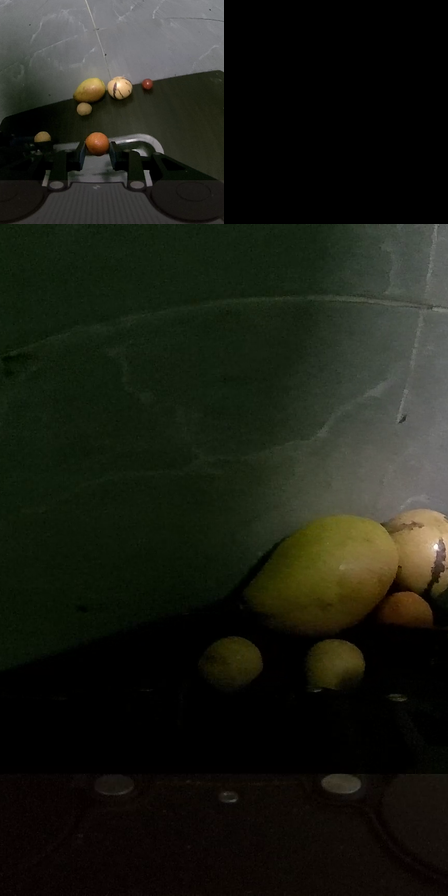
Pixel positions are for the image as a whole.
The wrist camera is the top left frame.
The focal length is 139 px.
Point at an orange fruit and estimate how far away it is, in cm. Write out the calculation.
Pixel: (97, 146)
Opposite edges: (97, 132), (97, 156)
Apparent span = 156 - 132 = 24 px
True span: about 2.4 cm
Distance = focal length * true span / apparent span = 139 * 2.4 / 24 = 13.9 cm
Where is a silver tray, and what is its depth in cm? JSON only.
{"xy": [148, 139], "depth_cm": 17.9}
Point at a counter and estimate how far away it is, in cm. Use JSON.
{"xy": [179, 116], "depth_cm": 20.5}
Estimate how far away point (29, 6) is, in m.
0.18
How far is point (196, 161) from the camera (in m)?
0.14
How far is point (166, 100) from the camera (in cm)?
23.8
